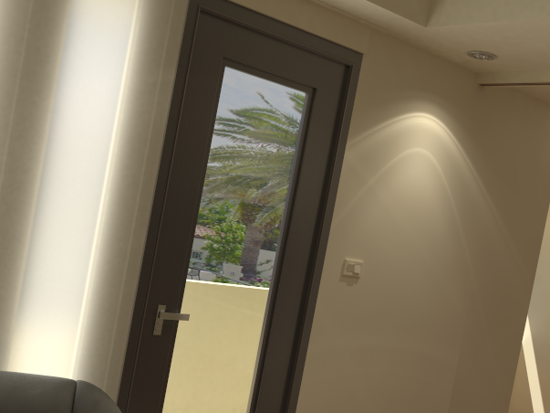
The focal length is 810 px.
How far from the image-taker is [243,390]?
12.5 ft

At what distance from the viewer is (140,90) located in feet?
10.7

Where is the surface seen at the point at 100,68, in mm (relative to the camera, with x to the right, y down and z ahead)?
(-665, -523, 3144)

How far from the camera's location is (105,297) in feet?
10.6

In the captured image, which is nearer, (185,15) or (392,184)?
(185,15)

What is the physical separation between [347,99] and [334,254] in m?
0.76

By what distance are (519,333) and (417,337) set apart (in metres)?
0.97

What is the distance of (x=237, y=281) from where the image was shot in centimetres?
374

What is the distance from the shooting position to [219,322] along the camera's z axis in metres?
3.70

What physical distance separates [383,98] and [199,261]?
1.29 metres

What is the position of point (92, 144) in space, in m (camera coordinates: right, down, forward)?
(-0.70, -0.24, 3.15)

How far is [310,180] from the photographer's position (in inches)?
154

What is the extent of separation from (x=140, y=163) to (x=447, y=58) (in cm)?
190

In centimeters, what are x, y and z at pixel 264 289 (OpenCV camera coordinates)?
(-5, 39, 384)

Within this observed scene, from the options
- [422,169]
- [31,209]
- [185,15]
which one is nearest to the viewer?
[31,209]

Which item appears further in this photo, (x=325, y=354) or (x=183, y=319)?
(x=325, y=354)

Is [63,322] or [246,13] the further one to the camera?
[246,13]

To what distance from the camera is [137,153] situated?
327 cm

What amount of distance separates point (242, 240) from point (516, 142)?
6.61 feet

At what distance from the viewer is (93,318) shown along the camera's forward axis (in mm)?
3224

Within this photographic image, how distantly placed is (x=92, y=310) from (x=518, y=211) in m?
2.82

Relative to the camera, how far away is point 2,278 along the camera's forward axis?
9.79 feet

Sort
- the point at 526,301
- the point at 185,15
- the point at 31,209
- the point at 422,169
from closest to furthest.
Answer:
the point at 31,209 < the point at 185,15 < the point at 422,169 < the point at 526,301
